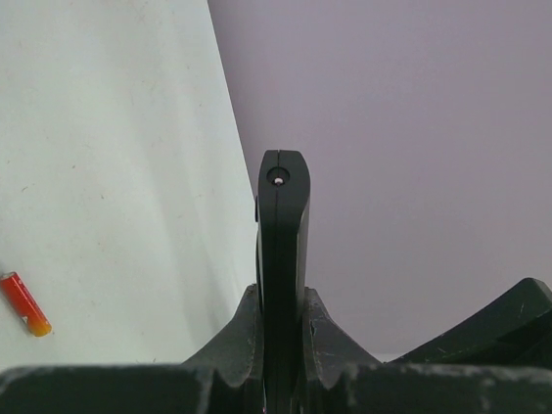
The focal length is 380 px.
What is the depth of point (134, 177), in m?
0.357
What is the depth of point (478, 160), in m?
0.660
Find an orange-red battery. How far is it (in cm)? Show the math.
Position in the image: (9, 283)
Edges: (4, 275), (44, 334)
Apparent span = √((44 - 4)² + (334 - 275)²) = 71 px
Real span ≈ 4.3 cm
Depth = focal length · real span / apparent span = 380 · 4.3 / 71 = 23.0 cm
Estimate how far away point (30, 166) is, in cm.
25.0
